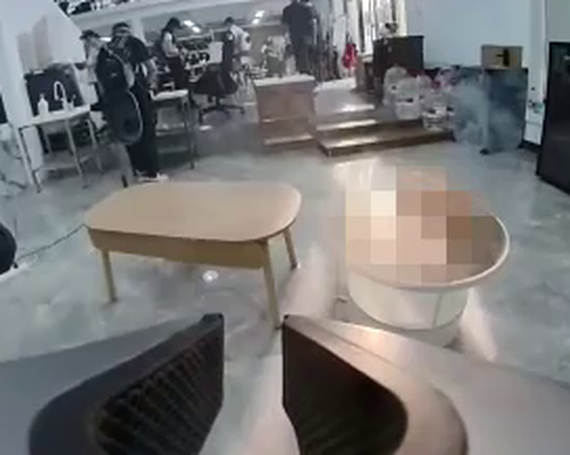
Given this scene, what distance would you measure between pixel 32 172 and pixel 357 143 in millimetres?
3856

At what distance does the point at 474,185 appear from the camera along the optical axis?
2.48 meters

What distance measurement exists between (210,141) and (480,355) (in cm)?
350.8

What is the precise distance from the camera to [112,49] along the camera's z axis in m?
2.40

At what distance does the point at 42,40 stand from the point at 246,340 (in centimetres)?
549.3

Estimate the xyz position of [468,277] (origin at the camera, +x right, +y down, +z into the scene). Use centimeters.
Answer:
(55.4, 16.6, 92.2)

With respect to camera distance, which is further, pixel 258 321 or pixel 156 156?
pixel 156 156

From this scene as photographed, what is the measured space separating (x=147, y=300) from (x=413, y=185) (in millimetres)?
1421

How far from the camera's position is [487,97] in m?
2.79

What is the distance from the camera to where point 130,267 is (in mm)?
1896

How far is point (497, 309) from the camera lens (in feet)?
4.58

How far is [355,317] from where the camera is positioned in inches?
51.38

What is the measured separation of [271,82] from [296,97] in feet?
1.10

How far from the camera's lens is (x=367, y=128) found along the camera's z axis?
369.8cm

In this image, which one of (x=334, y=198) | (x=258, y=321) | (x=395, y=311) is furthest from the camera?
(x=334, y=198)

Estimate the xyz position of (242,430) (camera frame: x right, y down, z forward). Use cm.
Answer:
(-13.5, 71.8, 105.2)

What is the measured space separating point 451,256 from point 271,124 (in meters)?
2.99

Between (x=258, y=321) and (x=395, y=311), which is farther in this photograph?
(x=258, y=321)

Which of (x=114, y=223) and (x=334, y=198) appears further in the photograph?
(x=334, y=198)

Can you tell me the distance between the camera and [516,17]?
2582mm

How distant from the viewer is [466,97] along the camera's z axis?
122.30 inches

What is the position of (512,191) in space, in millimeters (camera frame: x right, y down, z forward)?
(1852, -222, 2327)

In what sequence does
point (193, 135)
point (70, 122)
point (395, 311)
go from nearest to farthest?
point (395, 311)
point (70, 122)
point (193, 135)
